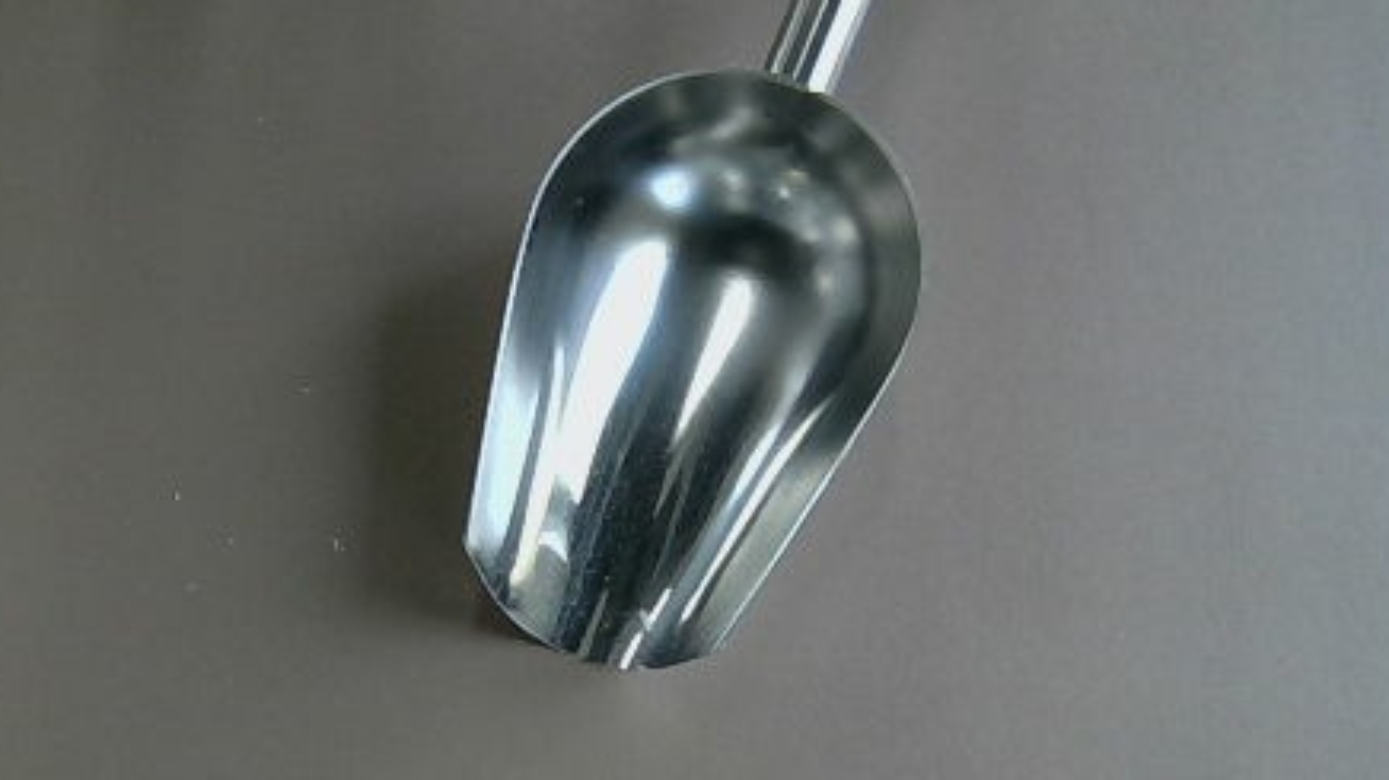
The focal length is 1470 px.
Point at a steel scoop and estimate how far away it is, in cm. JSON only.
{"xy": [699, 370], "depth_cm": 37.2}
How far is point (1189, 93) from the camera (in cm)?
41.1
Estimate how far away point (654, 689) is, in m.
0.38
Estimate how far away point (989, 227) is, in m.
0.40
